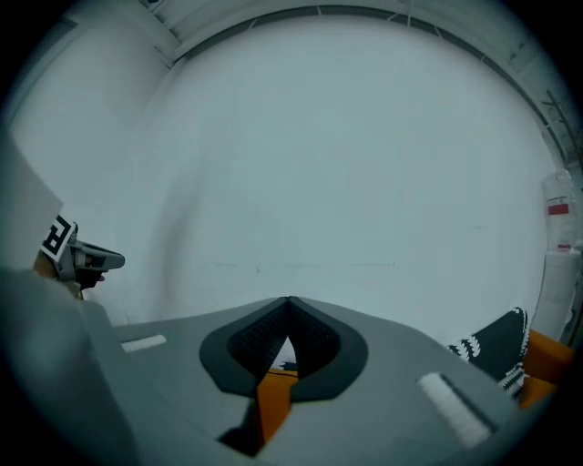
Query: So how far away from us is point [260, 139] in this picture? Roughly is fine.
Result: The depth is 0.35m.
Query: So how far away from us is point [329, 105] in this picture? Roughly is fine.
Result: The depth is 0.31m.
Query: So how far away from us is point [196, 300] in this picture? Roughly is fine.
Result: The depth is 0.39m.
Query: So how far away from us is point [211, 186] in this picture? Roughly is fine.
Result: The depth is 0.38m.
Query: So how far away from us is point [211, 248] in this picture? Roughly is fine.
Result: The depth is 0.38m.
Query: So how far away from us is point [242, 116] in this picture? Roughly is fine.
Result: The depth is 0.37m.
